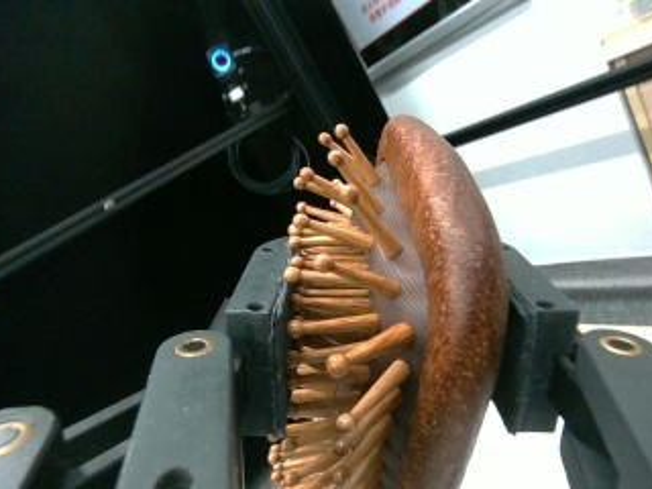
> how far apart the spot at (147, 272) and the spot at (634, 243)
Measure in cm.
141.4cm
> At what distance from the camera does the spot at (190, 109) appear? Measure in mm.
1300mm
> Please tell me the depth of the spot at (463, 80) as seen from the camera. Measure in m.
1.338m
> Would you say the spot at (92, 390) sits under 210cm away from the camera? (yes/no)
yes
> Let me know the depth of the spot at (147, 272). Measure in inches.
47.4in
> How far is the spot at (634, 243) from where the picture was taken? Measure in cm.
129.3cm
